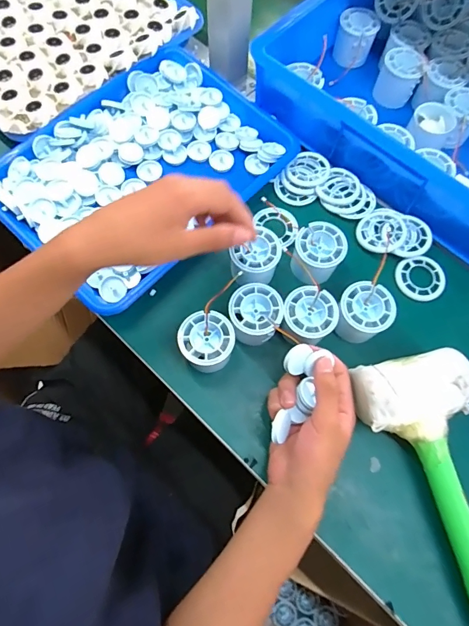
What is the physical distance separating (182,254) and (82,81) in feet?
1.19

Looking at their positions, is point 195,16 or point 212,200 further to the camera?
point 195,16

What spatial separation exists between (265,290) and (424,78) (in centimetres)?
37.3

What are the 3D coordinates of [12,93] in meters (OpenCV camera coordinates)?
(-0.285, -0.282, 0.510)

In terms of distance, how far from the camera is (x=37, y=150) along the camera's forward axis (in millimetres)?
491

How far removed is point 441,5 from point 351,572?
0.68m

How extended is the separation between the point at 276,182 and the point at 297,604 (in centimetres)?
94.4

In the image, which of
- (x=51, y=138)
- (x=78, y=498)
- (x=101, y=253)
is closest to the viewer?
(x=101, y=253)

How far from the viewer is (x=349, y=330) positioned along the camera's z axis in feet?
1.42

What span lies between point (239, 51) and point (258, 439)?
513 mm

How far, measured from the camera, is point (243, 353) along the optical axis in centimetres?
43.8

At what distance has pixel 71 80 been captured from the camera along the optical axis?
0.52 metres

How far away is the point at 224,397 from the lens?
42.4 centimetres

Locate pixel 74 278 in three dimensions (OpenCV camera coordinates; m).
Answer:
(-0.128, -0.028, 0.316)

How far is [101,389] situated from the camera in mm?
586

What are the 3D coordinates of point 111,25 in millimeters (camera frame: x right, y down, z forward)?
(-172, -402, 554)

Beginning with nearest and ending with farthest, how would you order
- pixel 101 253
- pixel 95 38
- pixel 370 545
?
1. pixel 101 253
2. pixel 370 545
3. pixel 95 38

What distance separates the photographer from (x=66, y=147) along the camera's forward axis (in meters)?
0.49

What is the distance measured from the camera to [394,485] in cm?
40.4

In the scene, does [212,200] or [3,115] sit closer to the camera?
[212,200]

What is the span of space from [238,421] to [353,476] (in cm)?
12.7

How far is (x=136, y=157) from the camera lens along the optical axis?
1.653 ft

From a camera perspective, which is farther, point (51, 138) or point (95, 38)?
point (95, 38)
